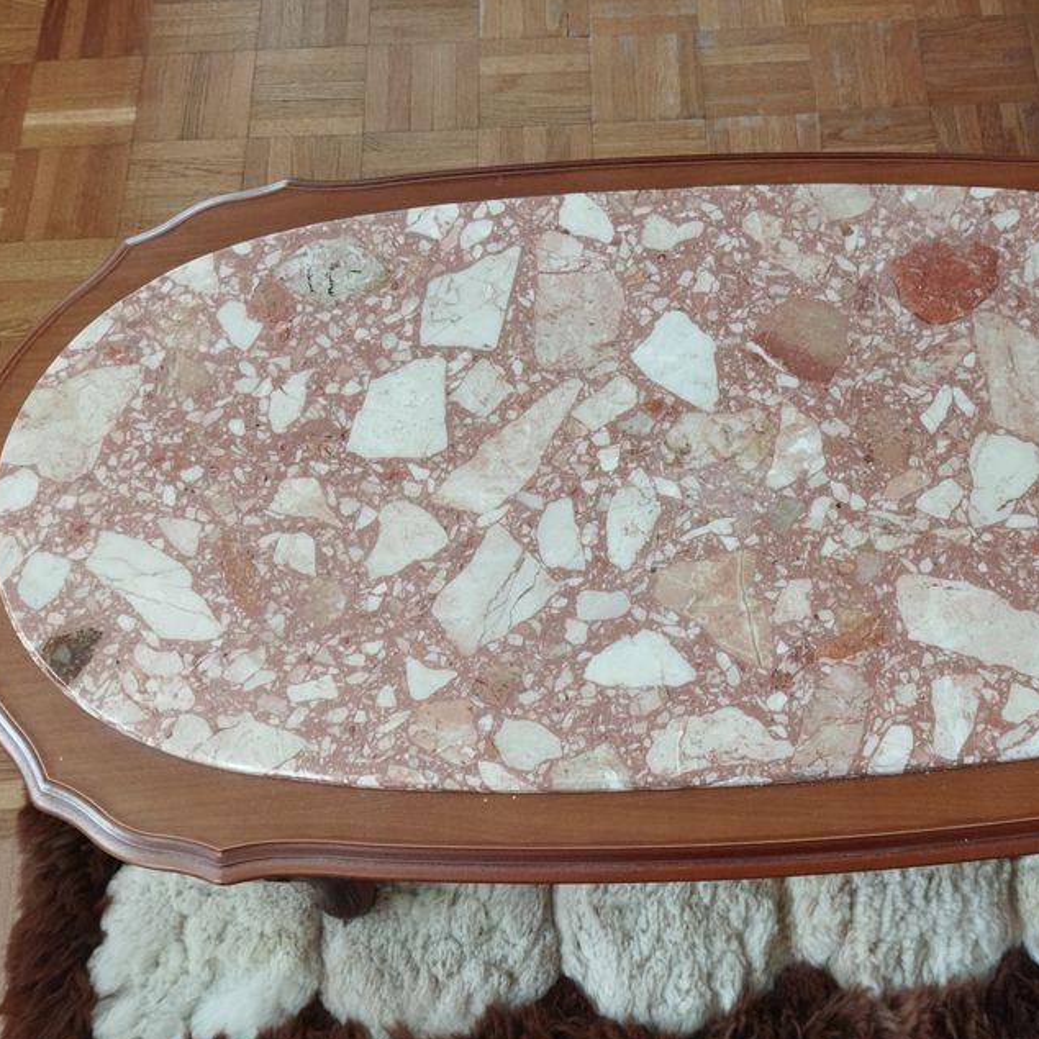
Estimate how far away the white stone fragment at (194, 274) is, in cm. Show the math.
Opposite edges: (164, 277), (218, 277)
Physical span ~ 4.5 cm
Apparent span = 218 - 164 = 54 px
Focal length ~ 1280 px
Depth = focal length * physical span / apparent span = 1280 * 4.5 / 54 = 106.7 cm
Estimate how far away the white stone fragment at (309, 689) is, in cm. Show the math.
Opposite edges: (288, 695), (337, 685)
Physical span ~ 3.7 cm
Apparent span = sqrt((337 - 288)**2 + (695 - 685)**2) = 50 px
Depth = focal length * physical span / apparent span = 1280 * 3.7 / 50 = 94.7 cm
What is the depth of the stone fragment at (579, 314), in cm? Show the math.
Opposite edges: (579, 271), (579, 370)
Physical span ~ 8.2 cm
Apparent span = 370 - 271 = 99 px
Depth = focal length * physical span / apparent span = 1280 * 8.2 / 99 = 106.0 cm
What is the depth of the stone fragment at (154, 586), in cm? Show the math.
Opposite edges: (100, 533), (212, 640)
Physical span ~ 12.4 cm
Apparent span = sqrt((212 - 100)**2 + (640 - 533)**2) = 155 px
Depth = focal length * physical span / apparent span = 1280 * 12.4 / 155 = 102.4 cm
